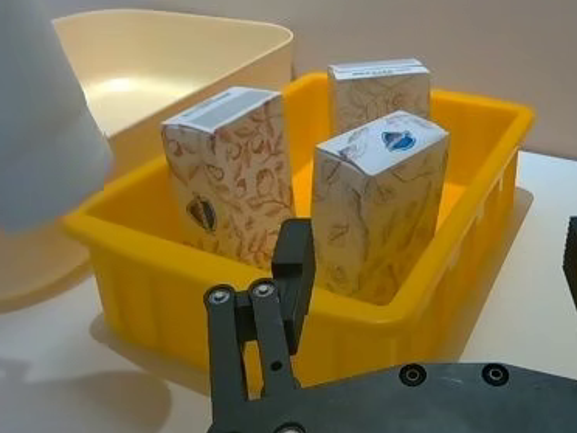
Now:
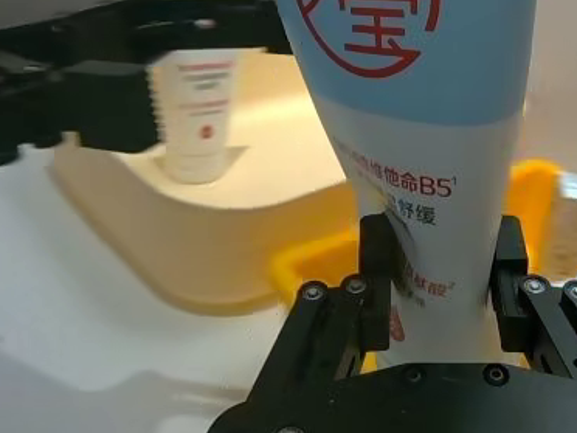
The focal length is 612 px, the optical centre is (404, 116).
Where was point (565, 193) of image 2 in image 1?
[337, 77]
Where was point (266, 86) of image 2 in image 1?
hidden
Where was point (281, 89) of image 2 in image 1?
hidden
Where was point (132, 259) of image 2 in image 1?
out of view
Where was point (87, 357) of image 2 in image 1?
out of view
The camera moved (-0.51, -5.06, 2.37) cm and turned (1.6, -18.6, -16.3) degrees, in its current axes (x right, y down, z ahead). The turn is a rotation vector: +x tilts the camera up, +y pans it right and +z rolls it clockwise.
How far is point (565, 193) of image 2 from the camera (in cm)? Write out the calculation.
Same point in image 1: (337, 77)
Lens distortion: small
Without the rotation = (337, 77) rotated by (-1.6, 18.6, 16.3) degrees = (547, 105)
Parallax in y = 105 - 193 = -88 px
Pixels from centre = 105 - 116 = -11 px
Depth = (focal length * move down - pixels from centre * move ahead) / parallax = (612 * (-5.06) - (-11) * 2.37) / (-88) = (-3096.72 - (-26.07)) / (-88) = -3070.65 / (-88) = 34.9 cm
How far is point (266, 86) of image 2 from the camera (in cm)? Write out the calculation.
Same point in image 1: hidden, so can't triangulate
Depth ≈ 60.6 cm
